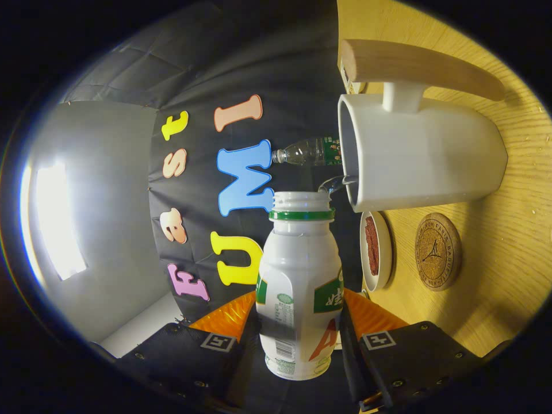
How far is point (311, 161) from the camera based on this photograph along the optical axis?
351mm

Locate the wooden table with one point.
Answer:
[509, 253]

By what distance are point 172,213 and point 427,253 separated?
1.21 meters

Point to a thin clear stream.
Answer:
(333,183)

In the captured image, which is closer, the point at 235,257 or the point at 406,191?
the point at 406,191

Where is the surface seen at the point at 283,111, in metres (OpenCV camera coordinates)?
(0.017, -0.496, 0.758)

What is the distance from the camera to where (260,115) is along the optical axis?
792 mm

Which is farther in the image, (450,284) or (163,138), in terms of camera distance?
(163,138)

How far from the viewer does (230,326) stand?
3.17 inches

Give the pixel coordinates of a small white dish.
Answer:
(376, 250)

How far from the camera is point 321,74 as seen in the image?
0.67 meters

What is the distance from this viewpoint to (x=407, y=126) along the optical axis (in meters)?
0.06

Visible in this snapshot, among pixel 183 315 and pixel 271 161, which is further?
pixel 183 315

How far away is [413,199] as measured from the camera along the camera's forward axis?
77 mm

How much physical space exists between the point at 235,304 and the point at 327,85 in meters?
0.94

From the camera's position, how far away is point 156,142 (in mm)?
1041

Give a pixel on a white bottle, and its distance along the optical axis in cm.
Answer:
[299, 282], 8.9 cm

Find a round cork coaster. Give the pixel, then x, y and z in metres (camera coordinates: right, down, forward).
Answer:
[437, 251], at (0.143, 0.045, 0.118)

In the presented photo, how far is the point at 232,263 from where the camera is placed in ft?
3.04

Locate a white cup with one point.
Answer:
[423, 155]

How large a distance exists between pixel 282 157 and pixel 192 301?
4.060 feet

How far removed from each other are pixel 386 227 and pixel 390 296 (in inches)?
5.55

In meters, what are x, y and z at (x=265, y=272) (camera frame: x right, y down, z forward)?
(-0.006, 0.041, 0.100)
